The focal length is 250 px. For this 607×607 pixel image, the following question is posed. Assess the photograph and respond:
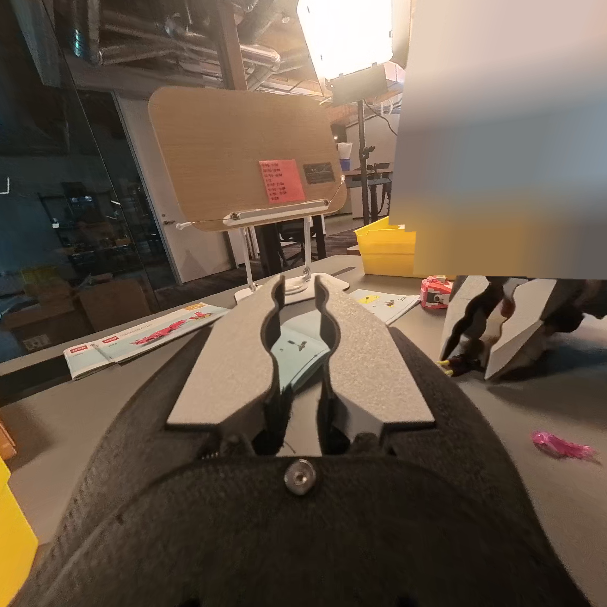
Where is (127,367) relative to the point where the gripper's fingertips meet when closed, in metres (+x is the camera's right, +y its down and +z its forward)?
(-0.232, 0.100, 0.184)

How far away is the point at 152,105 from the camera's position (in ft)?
1.30

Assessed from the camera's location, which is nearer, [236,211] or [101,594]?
[101,594]

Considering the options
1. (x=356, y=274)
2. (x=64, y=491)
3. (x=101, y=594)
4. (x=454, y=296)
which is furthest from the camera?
(x=356, y=274)

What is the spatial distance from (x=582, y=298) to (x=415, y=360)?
238 millimetres

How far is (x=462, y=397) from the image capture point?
0.07m

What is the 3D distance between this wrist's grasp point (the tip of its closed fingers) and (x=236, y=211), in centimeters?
33.1

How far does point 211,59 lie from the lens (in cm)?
288.7

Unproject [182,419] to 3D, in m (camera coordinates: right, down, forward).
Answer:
(-0.030, 0.029, 0.064)

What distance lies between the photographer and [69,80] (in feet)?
8.70

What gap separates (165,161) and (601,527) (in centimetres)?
56.6

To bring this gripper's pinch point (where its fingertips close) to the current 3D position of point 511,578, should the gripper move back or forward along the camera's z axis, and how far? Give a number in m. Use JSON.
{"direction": "back", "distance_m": 0.113}

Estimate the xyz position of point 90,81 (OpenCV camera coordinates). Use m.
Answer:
(-2.265, -2.362, 2.713)

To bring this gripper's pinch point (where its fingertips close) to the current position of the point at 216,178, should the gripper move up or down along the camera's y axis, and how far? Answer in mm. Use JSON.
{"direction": "up", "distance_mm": 198}

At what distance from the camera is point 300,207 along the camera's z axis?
481 millimetres

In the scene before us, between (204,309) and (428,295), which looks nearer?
(428,295)

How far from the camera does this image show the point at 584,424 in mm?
176

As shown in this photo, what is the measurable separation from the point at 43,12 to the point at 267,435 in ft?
11.09

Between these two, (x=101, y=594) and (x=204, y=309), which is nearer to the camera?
(x=101, y=594)

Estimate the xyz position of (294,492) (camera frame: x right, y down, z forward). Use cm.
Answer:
(-0.2, 3.6, 4.9)

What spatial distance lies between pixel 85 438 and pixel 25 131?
509.9 cm

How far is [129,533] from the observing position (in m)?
0.04

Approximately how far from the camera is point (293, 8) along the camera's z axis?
2419mm

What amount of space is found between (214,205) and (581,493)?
1.635 ft

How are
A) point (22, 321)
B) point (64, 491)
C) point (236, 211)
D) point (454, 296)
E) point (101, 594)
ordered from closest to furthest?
point (101, 594) < point (64, 491) < point (454, 296) < point (236, 211) < point (22, 321)

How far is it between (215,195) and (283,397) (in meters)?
0.36

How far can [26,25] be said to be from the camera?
219.2cm
